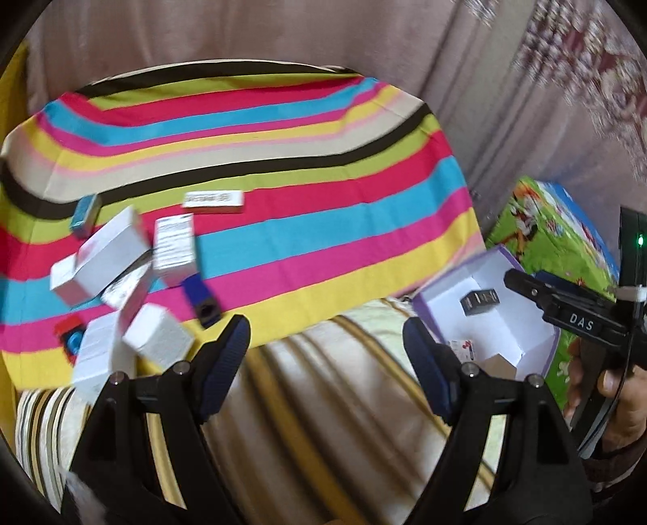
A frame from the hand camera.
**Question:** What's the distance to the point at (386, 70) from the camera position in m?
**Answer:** About 0.541 m.

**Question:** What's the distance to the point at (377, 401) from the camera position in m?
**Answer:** About 0.137 m.

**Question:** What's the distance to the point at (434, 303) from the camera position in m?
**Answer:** About 0.430 m.

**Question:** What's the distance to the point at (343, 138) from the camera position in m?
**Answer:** About 0.504 m.

